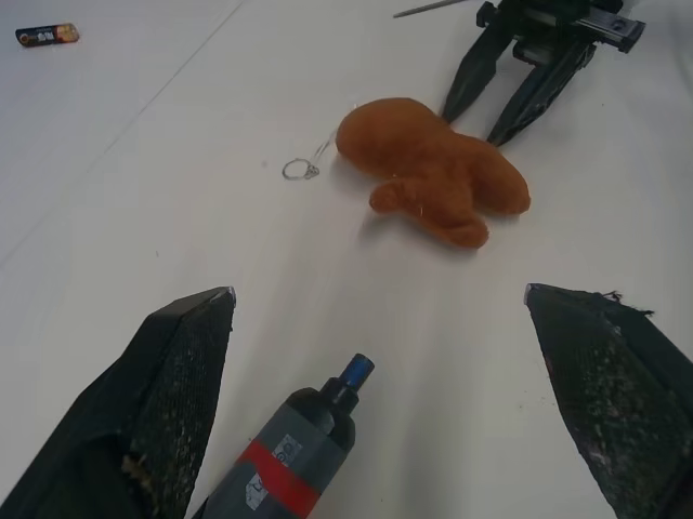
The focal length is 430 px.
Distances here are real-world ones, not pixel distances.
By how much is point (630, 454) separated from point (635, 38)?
0.248m

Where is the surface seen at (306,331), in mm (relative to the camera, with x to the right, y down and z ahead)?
(-20, 37, 220)

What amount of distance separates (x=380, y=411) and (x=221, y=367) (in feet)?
0.385

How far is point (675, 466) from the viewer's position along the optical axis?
0.059m

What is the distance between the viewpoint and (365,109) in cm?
24.1

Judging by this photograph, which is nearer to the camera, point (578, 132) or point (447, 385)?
point (447, 385)

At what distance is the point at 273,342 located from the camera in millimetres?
218

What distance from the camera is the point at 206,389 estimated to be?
0.085 meters

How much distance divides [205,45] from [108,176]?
15.8 centimetres

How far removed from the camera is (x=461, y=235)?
8.96 inches

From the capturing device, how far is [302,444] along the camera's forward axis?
161 mm

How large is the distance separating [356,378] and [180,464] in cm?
11.6

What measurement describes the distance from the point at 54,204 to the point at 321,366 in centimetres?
21.1

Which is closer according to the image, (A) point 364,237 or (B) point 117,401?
(B) point 117,401

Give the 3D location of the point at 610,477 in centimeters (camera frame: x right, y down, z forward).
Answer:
(4.6, 3.8, 7.3)

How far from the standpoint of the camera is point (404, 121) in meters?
0.232

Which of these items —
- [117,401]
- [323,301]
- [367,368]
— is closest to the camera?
[117,401]

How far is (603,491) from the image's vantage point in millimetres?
75

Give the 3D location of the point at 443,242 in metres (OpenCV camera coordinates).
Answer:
(0.055, -0.010, 0.243)

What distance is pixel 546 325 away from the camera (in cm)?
9.6

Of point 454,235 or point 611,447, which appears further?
point 454,235

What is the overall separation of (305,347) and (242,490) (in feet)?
0.244

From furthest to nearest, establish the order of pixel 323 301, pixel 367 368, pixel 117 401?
pixel 323 301
pixel 367 368
pixel 117 401
